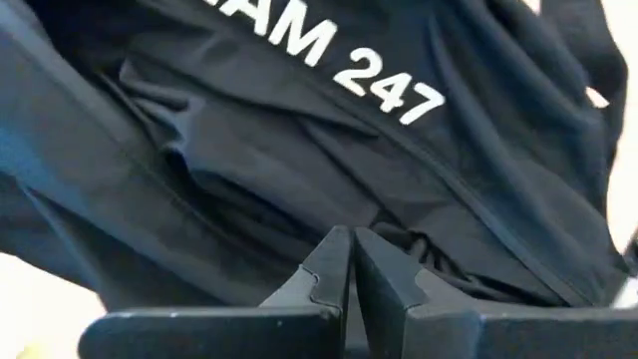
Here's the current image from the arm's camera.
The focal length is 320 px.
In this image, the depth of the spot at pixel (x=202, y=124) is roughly 0.197 metres.
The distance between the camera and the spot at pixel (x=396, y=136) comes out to 0.233 metres.
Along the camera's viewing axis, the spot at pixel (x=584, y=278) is 0.219 metres out.
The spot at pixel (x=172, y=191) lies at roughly 0.183 metres from the camera.
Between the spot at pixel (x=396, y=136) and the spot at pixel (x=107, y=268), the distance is 0.201 metres.
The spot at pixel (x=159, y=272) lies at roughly 0.187 metres from the camera.
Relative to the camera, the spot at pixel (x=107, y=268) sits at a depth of 0.181 metres.
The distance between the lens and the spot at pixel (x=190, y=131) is 0.190 metres.
